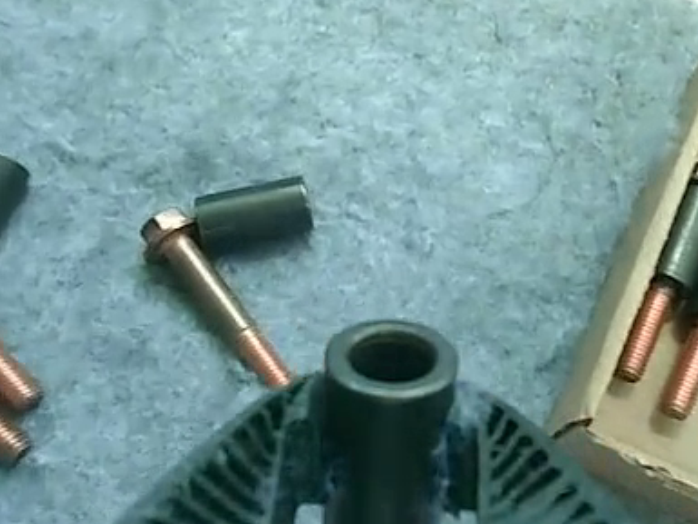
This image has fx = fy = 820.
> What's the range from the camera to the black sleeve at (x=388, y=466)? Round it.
about 4 inches
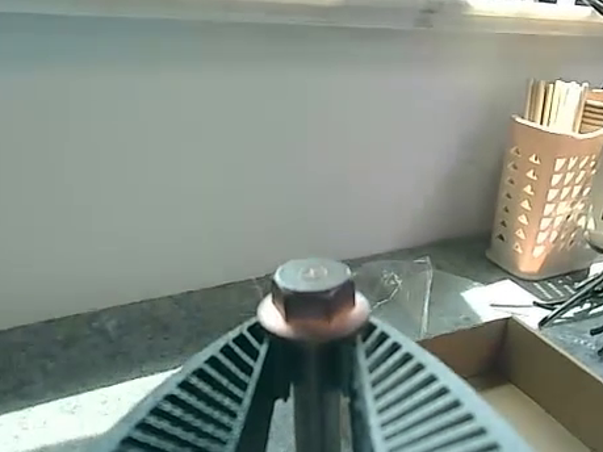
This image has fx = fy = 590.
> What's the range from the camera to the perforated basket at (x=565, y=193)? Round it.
about 24 inches
